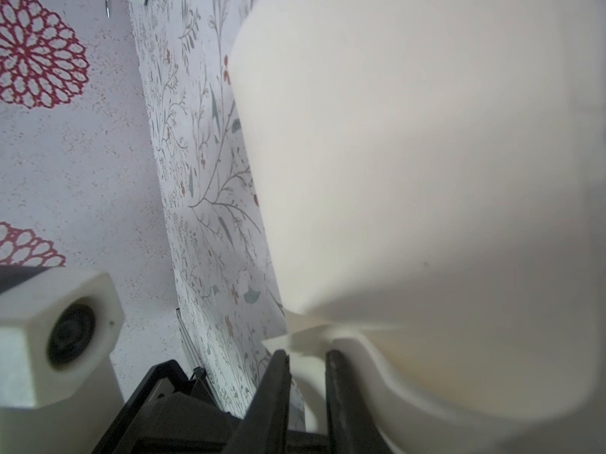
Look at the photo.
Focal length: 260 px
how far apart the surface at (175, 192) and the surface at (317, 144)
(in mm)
318 mm
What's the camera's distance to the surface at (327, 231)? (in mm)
86 mm
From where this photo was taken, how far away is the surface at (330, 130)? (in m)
0.08 m
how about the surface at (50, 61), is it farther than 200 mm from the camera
Yes
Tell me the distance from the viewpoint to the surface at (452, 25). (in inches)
2 in
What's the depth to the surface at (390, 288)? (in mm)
68 mm
